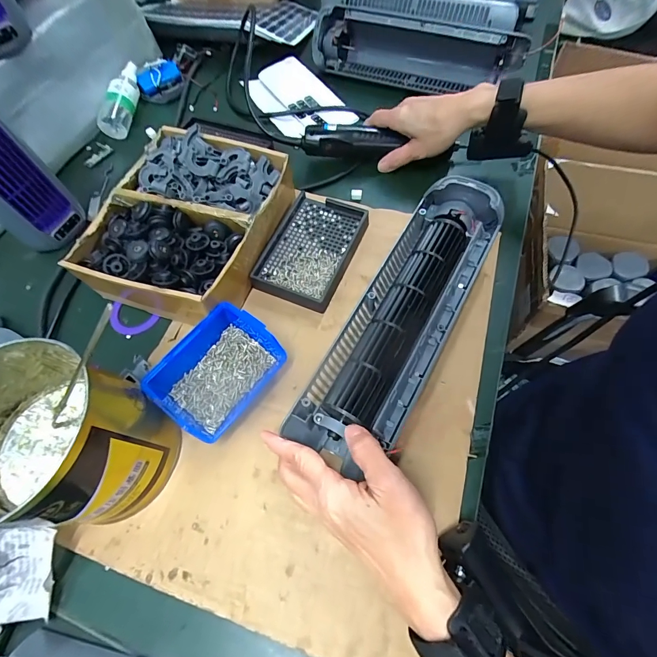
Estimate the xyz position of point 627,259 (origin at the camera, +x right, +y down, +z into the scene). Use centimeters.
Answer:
(71.7, -16.7, 86.1)

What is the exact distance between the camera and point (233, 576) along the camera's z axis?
0.287 meters

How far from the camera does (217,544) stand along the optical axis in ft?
0.973

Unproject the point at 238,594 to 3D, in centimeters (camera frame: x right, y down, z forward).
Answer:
(-7.0, 20.9, 28.2)

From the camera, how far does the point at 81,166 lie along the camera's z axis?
528 mm

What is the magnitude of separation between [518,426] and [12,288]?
58.4 centimetres

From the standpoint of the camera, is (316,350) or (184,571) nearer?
(184,571)

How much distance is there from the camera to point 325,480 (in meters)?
0.255

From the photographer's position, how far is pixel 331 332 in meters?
0.383

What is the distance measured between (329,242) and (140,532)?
0.335 metres

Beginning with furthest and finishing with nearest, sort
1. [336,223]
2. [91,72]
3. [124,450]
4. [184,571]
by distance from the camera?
[91,72]
[336,223]
[184,571]
[124,450]

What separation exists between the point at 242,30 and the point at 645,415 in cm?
70.5

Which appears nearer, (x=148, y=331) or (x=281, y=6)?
(x=148, y=331)

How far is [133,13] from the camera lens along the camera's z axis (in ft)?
1.840

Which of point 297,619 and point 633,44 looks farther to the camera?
point 633,44

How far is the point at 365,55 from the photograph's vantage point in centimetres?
58.5

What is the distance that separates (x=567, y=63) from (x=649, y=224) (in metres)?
0.550

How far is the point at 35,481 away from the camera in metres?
0.280

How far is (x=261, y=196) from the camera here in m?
0.384

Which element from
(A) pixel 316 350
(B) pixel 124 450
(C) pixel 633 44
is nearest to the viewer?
(B) pixel 124 450

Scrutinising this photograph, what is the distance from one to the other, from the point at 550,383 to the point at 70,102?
2.312 feet

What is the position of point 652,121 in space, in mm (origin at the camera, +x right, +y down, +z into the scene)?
(302, -193, 335)

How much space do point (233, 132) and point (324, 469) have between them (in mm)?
485
